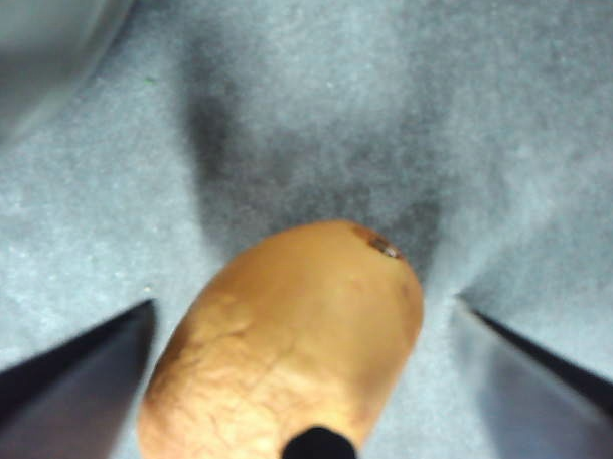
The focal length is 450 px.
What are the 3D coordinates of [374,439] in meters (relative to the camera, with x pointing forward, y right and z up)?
(0.166, 0.025, -0.076)

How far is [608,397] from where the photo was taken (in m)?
0.084

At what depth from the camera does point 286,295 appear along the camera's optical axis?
0.107 m

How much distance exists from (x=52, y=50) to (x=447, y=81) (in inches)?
3.58

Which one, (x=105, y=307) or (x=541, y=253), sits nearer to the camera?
(x=541, y=253)

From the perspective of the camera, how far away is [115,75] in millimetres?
145

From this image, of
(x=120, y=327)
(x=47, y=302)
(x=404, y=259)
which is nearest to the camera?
(x=120, y=327)

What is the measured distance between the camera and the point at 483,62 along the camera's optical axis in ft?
0.370

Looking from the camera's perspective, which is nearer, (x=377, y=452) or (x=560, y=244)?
(x=560, y=244)

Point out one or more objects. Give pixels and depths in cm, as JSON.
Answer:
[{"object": "potato", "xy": [286, 335], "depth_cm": 10.3}]

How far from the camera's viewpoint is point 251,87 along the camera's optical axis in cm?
13.3

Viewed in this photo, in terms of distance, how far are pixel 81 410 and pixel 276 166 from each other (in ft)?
0.266

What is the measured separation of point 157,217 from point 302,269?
73 millimetres

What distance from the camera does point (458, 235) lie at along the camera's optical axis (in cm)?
13.0

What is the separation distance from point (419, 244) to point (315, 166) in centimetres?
3.9

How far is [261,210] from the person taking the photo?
0.147 metres

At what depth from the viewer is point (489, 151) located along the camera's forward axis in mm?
120

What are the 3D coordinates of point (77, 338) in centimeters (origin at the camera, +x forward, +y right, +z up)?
(10.1, -5.0, -2.4)
